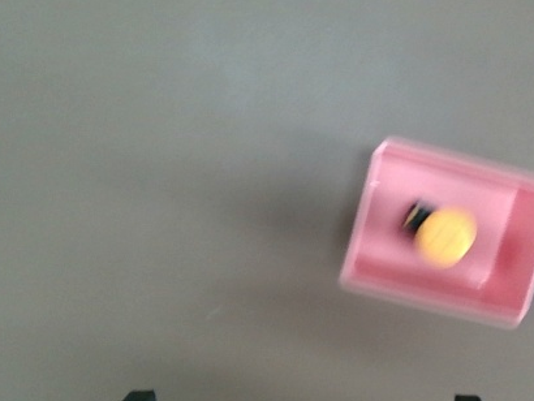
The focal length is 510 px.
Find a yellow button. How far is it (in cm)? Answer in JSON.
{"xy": [446, 235], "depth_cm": 36.1}
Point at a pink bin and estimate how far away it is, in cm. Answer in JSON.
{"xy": [515, 205], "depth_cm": 42.8}
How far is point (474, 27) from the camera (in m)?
0.413
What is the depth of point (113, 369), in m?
0.448
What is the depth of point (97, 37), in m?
0.402
